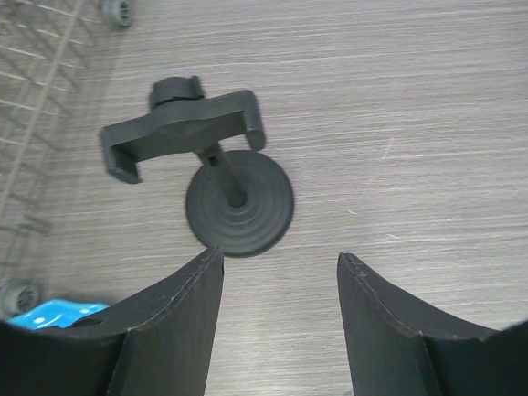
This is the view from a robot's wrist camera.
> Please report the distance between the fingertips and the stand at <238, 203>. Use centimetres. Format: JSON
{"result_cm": 20.3}
